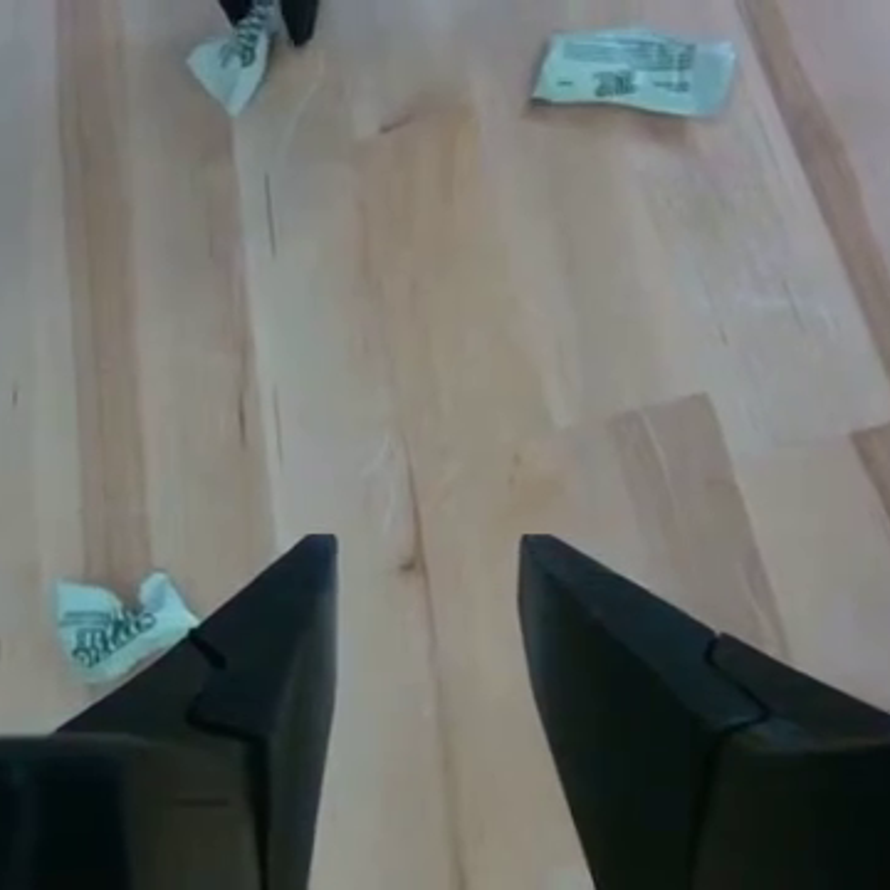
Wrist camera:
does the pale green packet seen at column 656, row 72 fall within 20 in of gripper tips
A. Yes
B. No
A. Yes
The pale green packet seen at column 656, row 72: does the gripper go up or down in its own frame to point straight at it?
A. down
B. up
B. up
